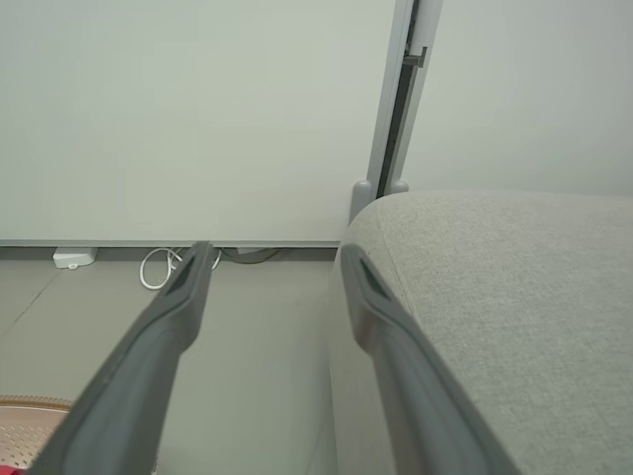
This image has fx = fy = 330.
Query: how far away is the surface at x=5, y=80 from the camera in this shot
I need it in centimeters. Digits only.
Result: 52.2
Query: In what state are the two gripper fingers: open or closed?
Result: Open.
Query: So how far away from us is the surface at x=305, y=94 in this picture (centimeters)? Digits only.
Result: 60.8
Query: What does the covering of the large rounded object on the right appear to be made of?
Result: It appears to be made of a woven fabric.
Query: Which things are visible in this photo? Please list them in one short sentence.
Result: The photo shows two grey gripper fingers, a light grey upholstered piece of furniture, large white panels, cables, a small white box on the floor, and part of a pinkish perforated container with something red.
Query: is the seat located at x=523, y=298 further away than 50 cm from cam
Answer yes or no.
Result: No
